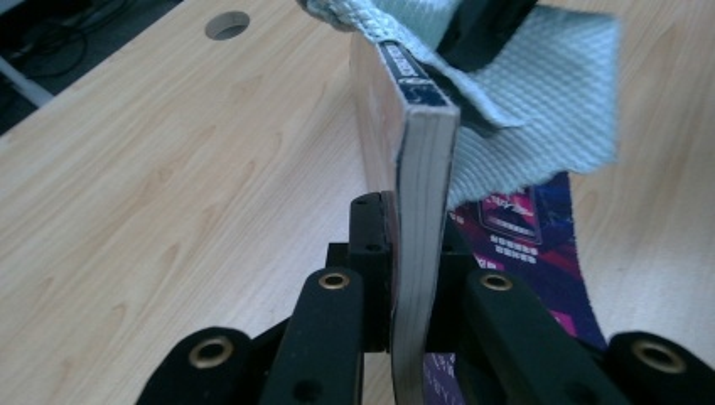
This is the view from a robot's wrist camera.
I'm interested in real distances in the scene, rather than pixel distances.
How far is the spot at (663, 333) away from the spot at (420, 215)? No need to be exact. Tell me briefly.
About 214 mm apart.
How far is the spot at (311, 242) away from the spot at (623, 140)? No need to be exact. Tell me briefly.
About 233 mm apart.
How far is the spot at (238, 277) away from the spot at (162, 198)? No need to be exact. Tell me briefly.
About 98 mm apart.
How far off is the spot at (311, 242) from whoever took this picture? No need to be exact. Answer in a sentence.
I'd say 249 mm.
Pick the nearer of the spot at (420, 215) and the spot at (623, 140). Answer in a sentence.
That would be the spot at (420, 215).
